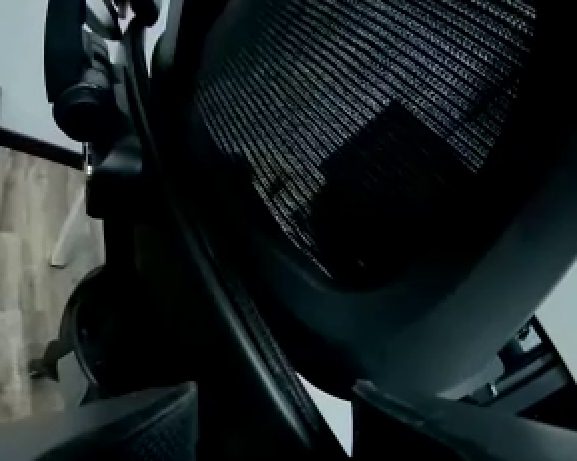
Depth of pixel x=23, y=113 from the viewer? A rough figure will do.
102 centimeters
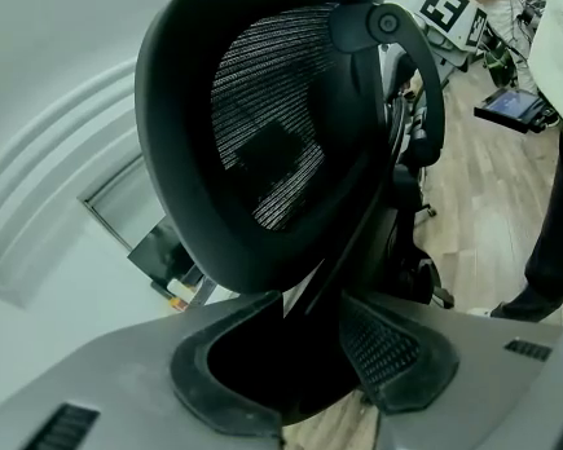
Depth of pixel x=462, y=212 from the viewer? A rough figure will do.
94 centimeters
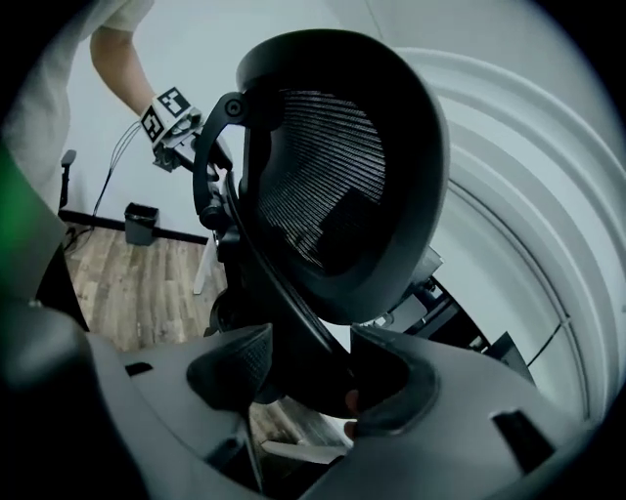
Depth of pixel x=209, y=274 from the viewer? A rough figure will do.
118 centimeters
